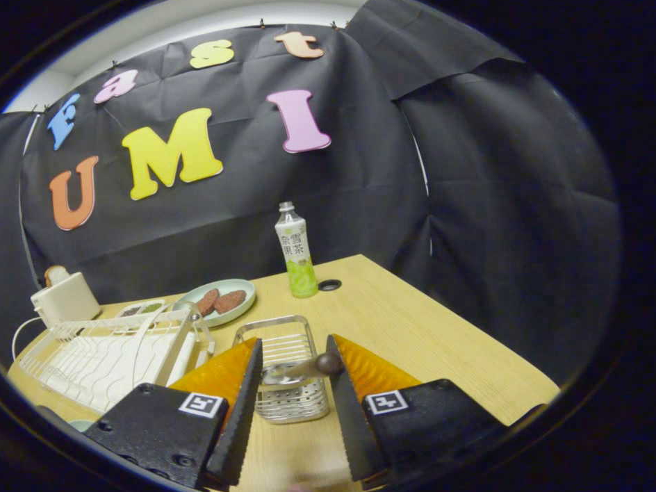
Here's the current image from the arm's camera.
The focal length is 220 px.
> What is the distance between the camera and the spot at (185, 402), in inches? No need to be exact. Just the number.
2
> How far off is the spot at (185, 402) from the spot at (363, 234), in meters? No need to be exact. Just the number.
0.71
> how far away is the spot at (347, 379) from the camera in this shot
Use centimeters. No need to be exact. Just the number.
9
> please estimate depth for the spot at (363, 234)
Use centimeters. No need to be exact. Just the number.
73
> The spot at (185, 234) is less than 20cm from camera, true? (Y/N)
N.
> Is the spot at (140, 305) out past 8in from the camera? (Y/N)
Y.
